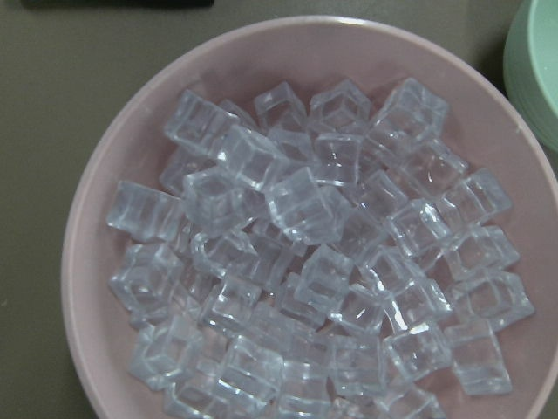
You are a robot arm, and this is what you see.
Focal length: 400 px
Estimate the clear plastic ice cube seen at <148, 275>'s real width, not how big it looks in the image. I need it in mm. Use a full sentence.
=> The estimated width of the clear plastic ice cube seen at <148, 275> is 26 mm.
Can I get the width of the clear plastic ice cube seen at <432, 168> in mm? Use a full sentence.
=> The clear plastic ice cube seen at <432, 168> measures 24 mm across.
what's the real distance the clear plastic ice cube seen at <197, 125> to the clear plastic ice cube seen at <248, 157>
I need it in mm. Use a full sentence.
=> The clear plastic ice cube seen at <248, 157> lies at a distance from the clear plastic ice cube seen at <197, 125> of about 26 mm.
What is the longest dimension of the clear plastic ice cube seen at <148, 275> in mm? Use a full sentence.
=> The overall length of the clear plastic ice cube seen at <148, 275> works out to 36 mm.
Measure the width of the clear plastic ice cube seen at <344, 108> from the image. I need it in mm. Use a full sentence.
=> The breadth of the clear plastic ice cube seen at <344, 108> is about 29 mm.
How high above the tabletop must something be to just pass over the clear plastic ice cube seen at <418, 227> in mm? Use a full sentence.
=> The top of the clear plastic ice cube seen at <418, 227> is 63 mm above the tabletop.
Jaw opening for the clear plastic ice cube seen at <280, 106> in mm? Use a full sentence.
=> The breadth of the clear plastic ice cube seen at <280, 106> is about 23 mm.
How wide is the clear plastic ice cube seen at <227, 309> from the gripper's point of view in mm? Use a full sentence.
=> Side to side, the width of the clear plastic ice cube seen at <227, 309> is about 22 mm.
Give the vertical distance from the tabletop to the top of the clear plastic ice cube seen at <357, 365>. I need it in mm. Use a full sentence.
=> Measured up from the tabletop, the highest point of the clear plastic ice cube seen at <357, 365> is at 65 mm.
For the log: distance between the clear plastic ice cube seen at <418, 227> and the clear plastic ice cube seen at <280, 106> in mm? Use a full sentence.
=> Measured in 3D, the distance from the clear plastic ice cube seen at <418, 227> to the clear plastic ice cube seen at <280, 106> is 90 mm.
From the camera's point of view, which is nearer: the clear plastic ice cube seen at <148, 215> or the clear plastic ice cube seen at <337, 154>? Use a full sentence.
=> Of the clear plastic ice cube seen at <148, 215> and the clear plastic ice cube seen at <337, 154>, the one in front from the camera's view is the clear plastic ice cube seen at <148, 215>.
